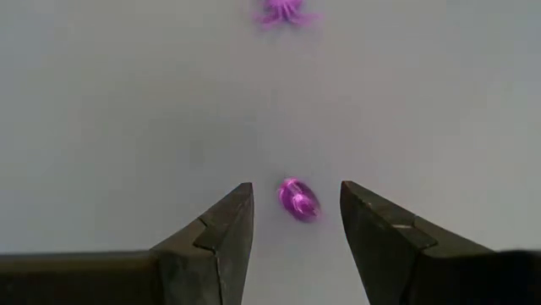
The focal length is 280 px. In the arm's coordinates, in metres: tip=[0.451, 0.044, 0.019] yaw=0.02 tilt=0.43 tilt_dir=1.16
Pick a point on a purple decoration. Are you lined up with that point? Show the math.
Purple decoration: pixel (297, 198)
Going straight down, the gripper lands at: (284, 192)
Gap right in the image ≈ 0.007 m
Gap up in the image ≈ -0.002 m
Image right, in the arm's axes = (cos(yaw), sin(yaw)) = (cos(0.02), sin(0.02)) = (1.000, 0.020)
Image up, in the arm's axes = (-sin(yaw), cos(yaw)) = (-0.020, 1.000)
Move = gap right · image right + gap up · image up = 0.007 · (1.000, 0.020) + (-0.002) · (-0.020, 1.000) = (0.007, -0.002) m
Target = tip + move = (0.451, 0.044) + (0.007, -0.002) = (0.458, 0.042) m
Length of the move = √(0.007² + (-0.002)²) = 0.007 m
Lined up (within 0.02 m)? 0.007 < 0.02, so yes
